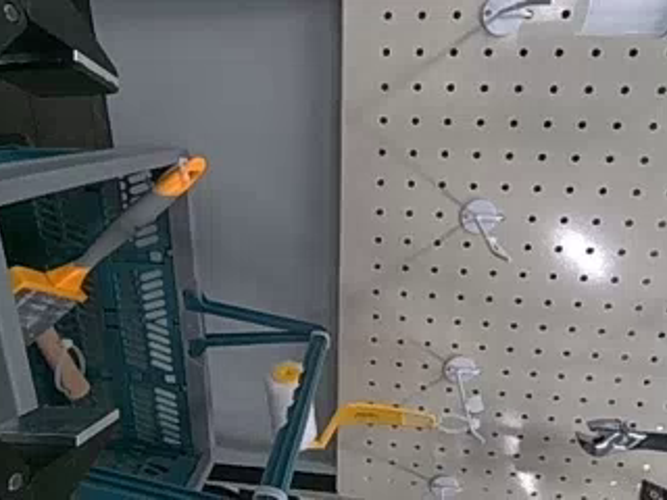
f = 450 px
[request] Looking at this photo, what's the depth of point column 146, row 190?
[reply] 0.332 meters.
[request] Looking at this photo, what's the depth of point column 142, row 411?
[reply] 0.421 meters.
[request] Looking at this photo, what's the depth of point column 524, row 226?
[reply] 0.430 meters.
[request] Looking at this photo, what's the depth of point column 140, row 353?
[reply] 0.404 meters.
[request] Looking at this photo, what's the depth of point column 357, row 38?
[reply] 0.396 meters.
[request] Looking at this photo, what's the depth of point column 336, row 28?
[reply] 0.421 meters.
